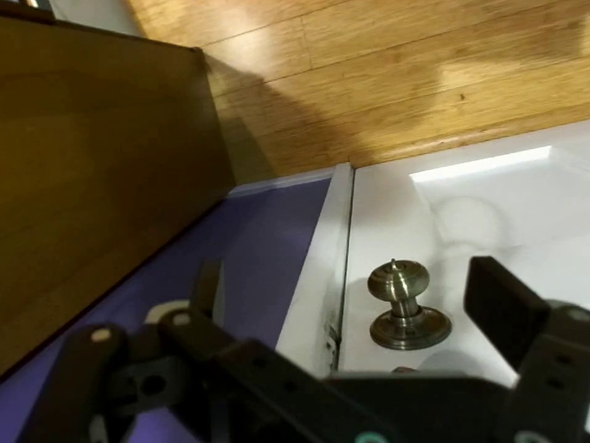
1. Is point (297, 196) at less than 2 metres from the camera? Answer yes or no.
yes
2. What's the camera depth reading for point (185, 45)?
From the viewpoint of this photo, point (185, 45) is 1.28 metres away.
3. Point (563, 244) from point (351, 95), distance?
Between point (563, 244) and point (351, 95), the distance is 0.84 metres.
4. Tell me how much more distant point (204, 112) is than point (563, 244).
In this image, point (204, 112) is behind point (563, 244) by roughly 0.71 metres.
